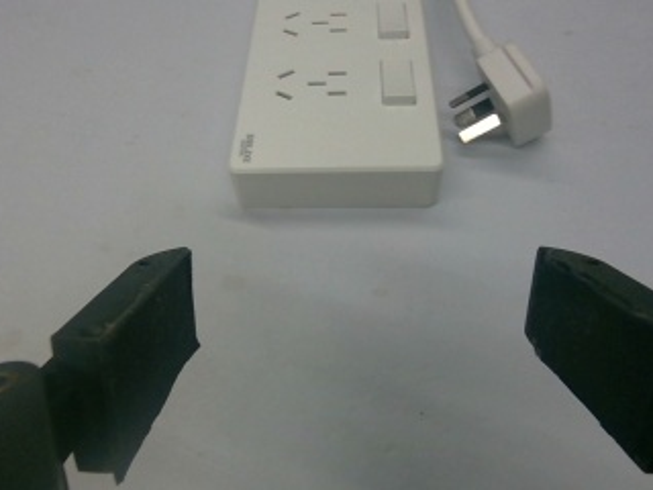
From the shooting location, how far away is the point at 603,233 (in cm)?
17.9

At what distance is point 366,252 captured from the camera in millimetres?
180

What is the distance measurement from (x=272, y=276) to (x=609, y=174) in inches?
5.98

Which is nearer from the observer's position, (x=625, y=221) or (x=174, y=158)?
(x=625, y=221)

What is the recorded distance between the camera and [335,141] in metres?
0.179

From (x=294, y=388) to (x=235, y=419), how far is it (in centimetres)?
2.2

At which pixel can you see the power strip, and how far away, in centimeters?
[337, 96], 19.2 centimeters

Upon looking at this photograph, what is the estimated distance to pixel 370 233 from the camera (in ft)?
0.606

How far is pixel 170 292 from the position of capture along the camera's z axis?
0.084 meters

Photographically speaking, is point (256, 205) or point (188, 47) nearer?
point (256, 205)

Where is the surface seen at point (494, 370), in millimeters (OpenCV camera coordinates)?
(58, 43, 154)

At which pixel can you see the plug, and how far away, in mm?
(505,101), 179 mm

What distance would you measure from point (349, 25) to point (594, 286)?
0.184 metres

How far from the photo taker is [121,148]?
0.218 m

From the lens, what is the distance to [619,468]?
5.41 inches

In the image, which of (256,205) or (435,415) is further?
(256,205)

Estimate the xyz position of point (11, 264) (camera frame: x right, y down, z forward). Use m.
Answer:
(-0.135, 0.008, 0.186)

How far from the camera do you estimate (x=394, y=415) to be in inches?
5.84

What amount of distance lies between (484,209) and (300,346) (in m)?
0.096
